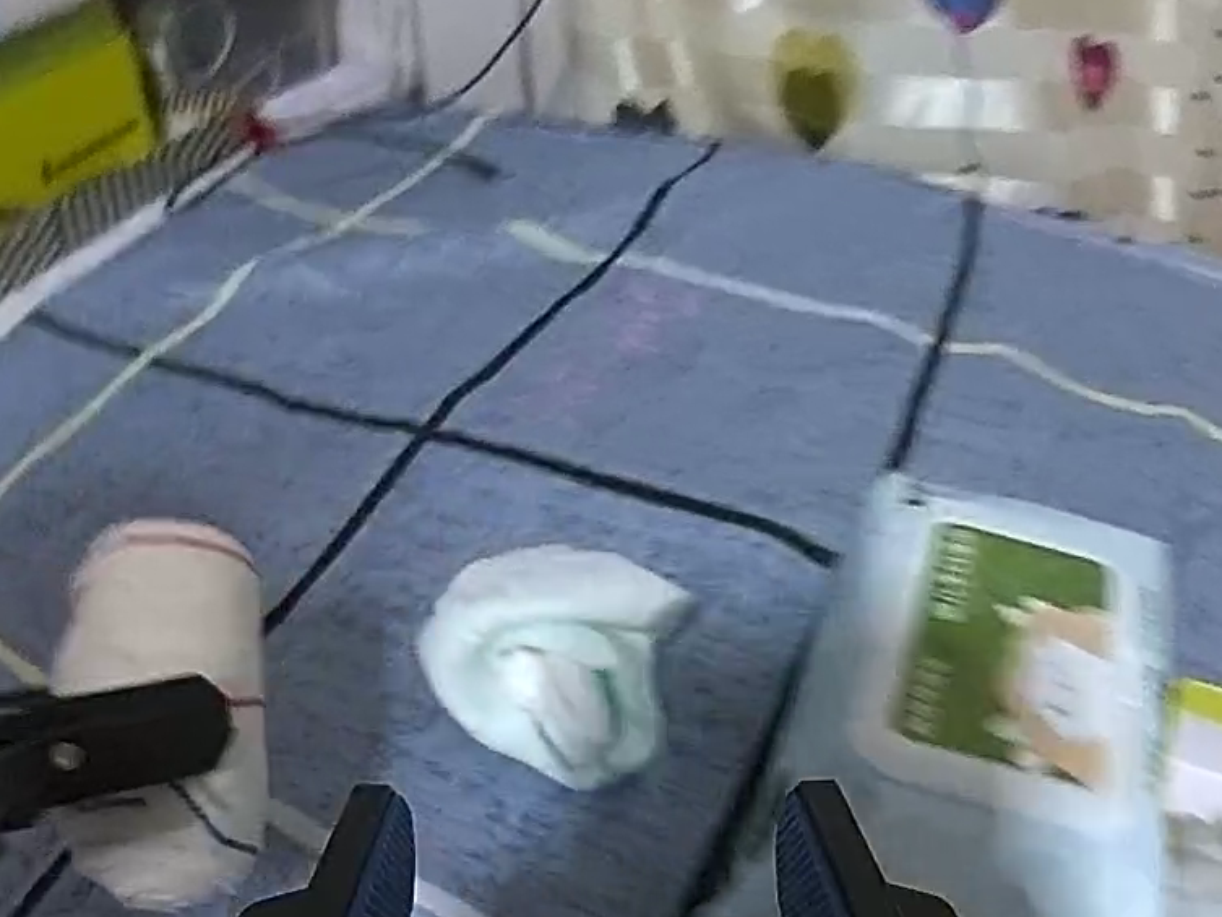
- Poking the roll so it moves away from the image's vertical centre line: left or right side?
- Right
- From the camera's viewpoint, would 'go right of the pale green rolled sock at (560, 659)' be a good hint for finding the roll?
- No
